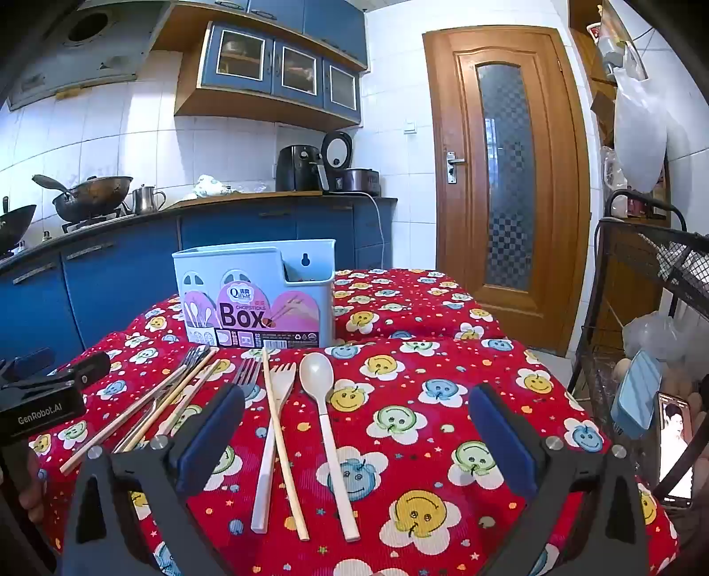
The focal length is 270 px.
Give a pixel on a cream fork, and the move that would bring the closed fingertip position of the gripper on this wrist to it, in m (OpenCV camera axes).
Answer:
(272,434), offset (-0.055, 0.045, 0.028)

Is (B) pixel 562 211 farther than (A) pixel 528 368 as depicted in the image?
Yes

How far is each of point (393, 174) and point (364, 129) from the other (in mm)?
396

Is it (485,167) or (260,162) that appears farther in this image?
(260,162)

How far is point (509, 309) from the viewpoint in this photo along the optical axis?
4.333ft

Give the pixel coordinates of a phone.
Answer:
(673,443)

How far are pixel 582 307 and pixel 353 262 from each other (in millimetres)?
1254

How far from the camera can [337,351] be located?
0.874ft

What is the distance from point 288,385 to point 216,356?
111mm

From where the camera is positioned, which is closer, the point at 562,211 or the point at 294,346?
the point at 294,346

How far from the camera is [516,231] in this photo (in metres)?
1.19

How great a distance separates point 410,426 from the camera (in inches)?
6.47

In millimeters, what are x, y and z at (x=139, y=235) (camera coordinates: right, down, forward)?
(-584, -197, 546)

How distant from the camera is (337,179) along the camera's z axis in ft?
4.70

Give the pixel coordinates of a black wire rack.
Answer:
(656,310)

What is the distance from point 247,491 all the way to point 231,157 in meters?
1.50

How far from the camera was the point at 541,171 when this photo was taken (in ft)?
3.27

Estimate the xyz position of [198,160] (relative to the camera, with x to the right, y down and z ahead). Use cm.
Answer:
(-76.7, -72.3, 102.5)

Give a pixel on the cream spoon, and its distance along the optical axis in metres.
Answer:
(325, 412), 0.171 metres

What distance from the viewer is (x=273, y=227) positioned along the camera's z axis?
3.038ft

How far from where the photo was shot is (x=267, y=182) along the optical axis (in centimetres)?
138.5

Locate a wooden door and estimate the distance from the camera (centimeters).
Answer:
[505,177], 111.9 centimeters
